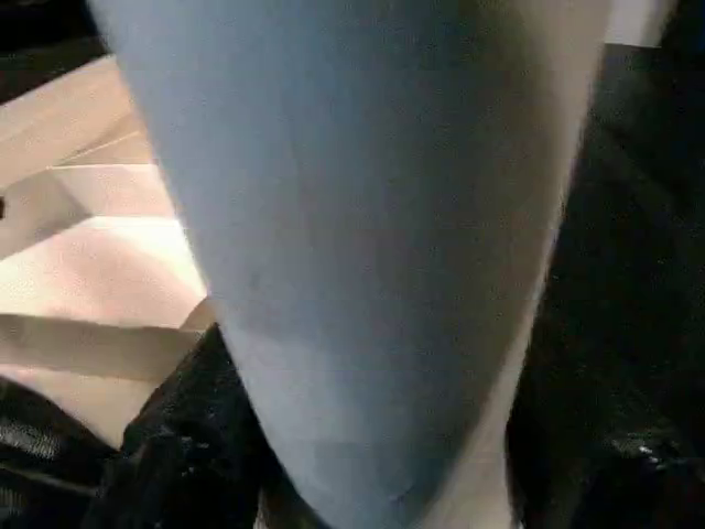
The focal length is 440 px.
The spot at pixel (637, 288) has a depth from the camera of 18 cm.
